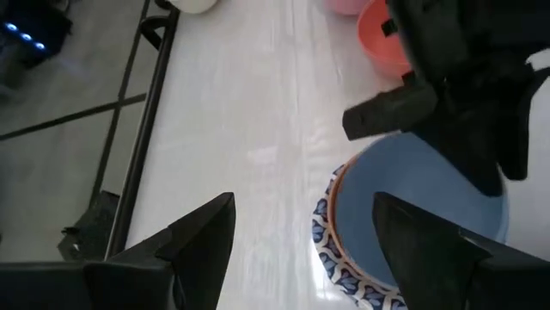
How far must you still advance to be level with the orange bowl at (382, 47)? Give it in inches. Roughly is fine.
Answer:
14 in more.
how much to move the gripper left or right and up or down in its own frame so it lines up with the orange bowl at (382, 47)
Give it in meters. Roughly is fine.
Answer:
The gripper should go 0.15 m to the right and 0.07 m up.
